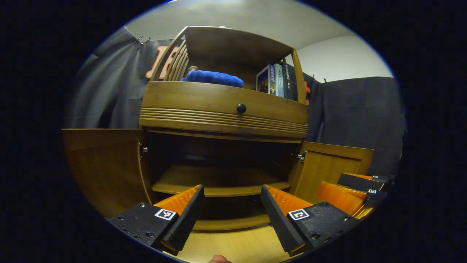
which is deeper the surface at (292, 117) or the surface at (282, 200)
The surface at (292, 117)

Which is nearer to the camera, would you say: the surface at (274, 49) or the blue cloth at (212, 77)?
The blue cloth at (212, 77)

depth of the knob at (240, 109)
29.1 centimetres

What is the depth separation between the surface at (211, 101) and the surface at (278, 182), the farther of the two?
13.6 centimetres

